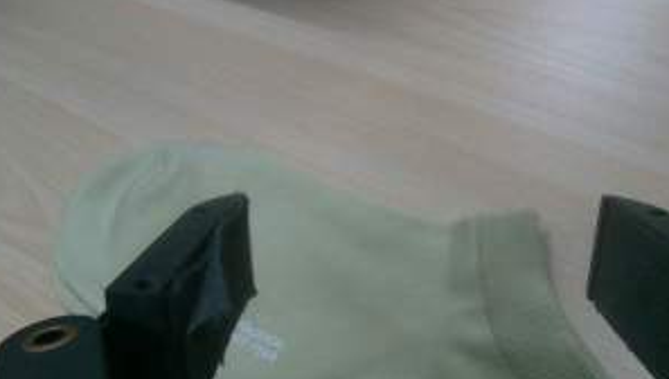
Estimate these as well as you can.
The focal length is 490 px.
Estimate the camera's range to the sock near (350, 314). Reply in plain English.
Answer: The z-distance from the camera to the sock near (350, 314) is 15.2 cm.
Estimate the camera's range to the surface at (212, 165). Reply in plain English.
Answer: The z-distance from the camera to the surface at (212, 165) is 20.4 cm.
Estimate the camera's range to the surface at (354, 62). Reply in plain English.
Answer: The z-distance from the camera to the surface at (354, 62) is 23.1 cm.
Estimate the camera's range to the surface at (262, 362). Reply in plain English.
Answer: The z-distance from the camera to the surface at (262, 362) is 14.9 cm.
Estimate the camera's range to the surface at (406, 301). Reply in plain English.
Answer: The z-distance from the camera to the surface at (406, 301) is 14.9 cm.
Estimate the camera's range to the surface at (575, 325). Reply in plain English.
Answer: The z-distance from the camera to the surface at (575, 325) is 13.7 cm.
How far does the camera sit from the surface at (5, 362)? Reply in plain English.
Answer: The distance from the camera to the surface at (5, 362) comes out to 6.0 cm.
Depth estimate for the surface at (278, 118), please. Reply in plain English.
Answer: The surface at (278, 118) lies at roughly 21.6 cm from the camera.
